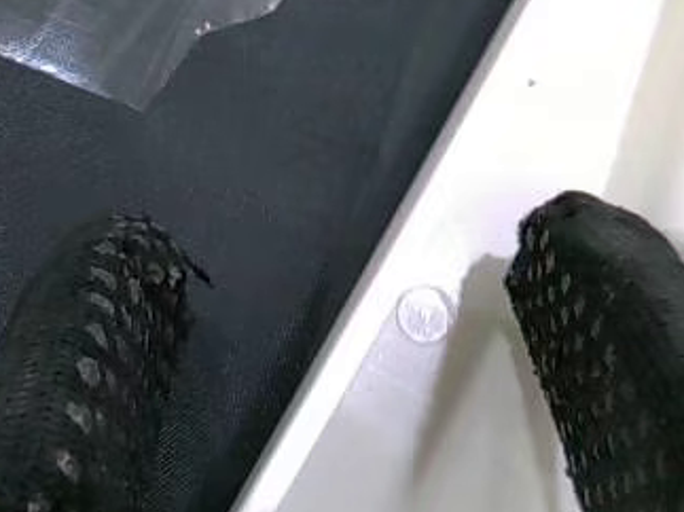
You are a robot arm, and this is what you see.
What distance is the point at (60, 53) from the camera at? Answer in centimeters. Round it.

about 12 cm

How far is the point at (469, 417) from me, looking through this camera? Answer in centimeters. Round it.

about 11 cm

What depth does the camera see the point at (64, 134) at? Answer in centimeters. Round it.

about 12 cm

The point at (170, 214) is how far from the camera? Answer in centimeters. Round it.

about 12 cm

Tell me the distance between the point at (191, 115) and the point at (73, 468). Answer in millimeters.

about 70 mm

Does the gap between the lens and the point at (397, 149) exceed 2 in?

yes

